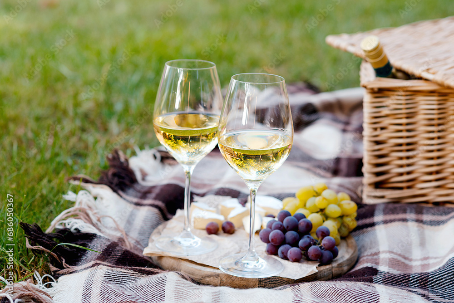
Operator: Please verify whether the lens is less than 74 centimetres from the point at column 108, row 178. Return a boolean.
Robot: False
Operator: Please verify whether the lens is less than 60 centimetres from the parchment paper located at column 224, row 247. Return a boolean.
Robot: False
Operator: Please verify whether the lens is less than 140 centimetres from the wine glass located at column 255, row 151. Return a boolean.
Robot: True
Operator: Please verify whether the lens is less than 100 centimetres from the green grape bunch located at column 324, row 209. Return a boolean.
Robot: True
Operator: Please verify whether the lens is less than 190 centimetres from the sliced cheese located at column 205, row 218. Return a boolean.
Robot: True
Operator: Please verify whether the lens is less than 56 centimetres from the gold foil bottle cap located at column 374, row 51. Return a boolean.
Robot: False
